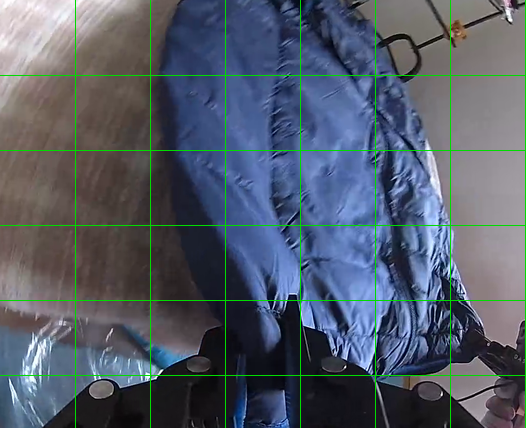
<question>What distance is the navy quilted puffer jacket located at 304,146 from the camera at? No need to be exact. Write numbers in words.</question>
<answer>twenty-seven centimetres</answer>
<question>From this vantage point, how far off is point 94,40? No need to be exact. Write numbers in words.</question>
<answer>seventeen centimetres</answer>
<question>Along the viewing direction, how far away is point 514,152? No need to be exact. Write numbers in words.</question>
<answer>one hundred eighteen centimetres</answer>
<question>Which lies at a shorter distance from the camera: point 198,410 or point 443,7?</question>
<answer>point 198,410</answer>
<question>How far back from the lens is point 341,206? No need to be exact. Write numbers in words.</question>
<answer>twenty-eight centimetres</answer>
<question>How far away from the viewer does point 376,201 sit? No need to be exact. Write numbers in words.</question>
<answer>thirty-three centimetres</answer>
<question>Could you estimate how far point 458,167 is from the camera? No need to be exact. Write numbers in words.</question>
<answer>one hundred forty centimetres</answer>
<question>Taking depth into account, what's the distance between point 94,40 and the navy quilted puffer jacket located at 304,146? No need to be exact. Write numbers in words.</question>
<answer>nineteen centimetres</answer>
